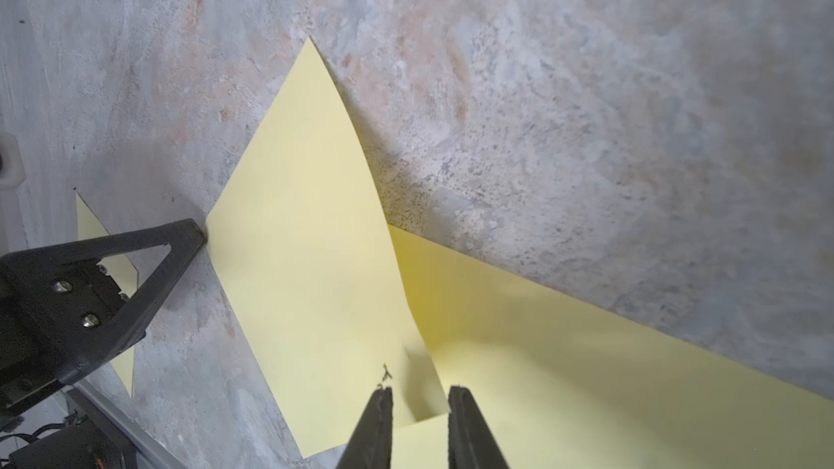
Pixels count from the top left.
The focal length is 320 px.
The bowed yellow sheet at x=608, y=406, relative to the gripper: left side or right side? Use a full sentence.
With respect to the fingers, the bowed yellow sheet at x=608, y=406 is located on the right.
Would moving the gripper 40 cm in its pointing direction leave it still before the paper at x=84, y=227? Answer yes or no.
no
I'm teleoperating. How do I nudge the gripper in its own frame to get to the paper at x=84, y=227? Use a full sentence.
Using the gripper's own axes, the move from the fingertips to the paper at x=84, y=227 is 35.0 cm left, 7.0 cm down and 23.1 cm forward.
